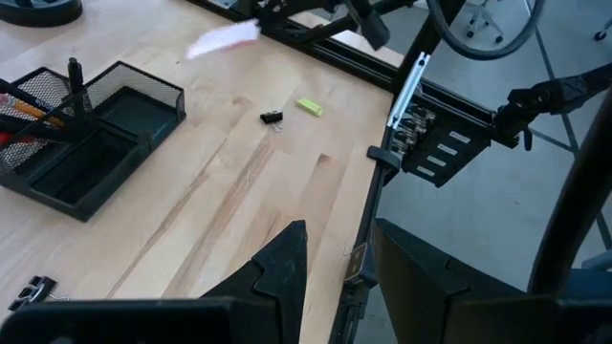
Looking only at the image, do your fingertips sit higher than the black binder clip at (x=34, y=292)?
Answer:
Yes.
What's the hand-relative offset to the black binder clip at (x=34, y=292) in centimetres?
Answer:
26.6 centimetres to the left, 14.6 centimetres down and 13.4 centimetres forward to get there.
